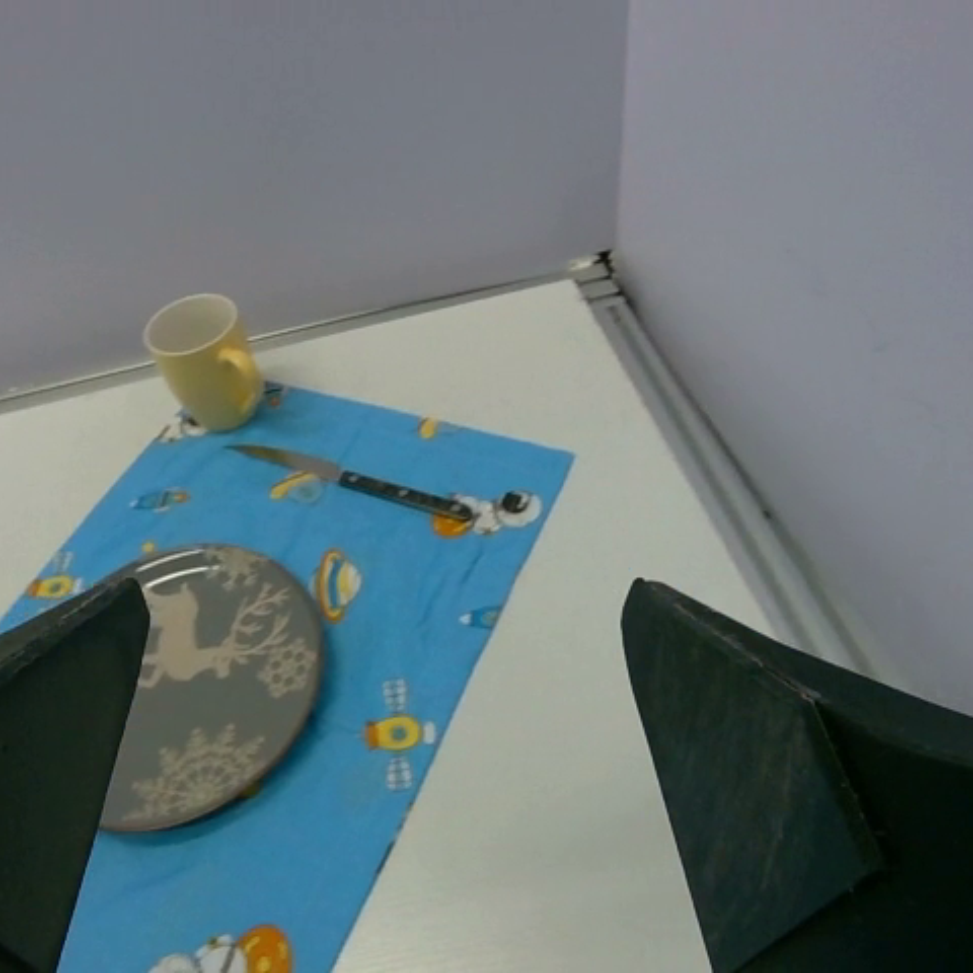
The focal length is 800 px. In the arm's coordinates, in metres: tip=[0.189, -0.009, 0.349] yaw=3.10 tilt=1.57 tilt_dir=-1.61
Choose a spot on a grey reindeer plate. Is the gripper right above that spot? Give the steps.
Grey reindeer plate: pixel (226, 694)
Where the gripper would land: (507, 961)
Error right in the image ~ -0.171 m
Error up in the image ~ 0.161 m
Image right, in the arm's axes = (cos(yaw), sin(yaw)) = (cos(3.10), sin(3.10)) = (-0.999, 0.042)
Image up, in the arm's axes = (-sin(yaw), cos(yaw)) = (-0.042, -0.999)
Move = error right * image right + error up * image up = -0.171 * (-0.999, 0.042) + 0.161 * (-0.042, -0.999) = (0.164, -0.168) m
New position = tip + move = (0.189, -0.009) + (0.164, -0.168) = (0.353, -0.177) m
Length of the move = sqrt(0.164**2 + (-0.168)**2) = 0.235 m
Lined up (within 0.02 m)? 0.235 >= 0.02, so no
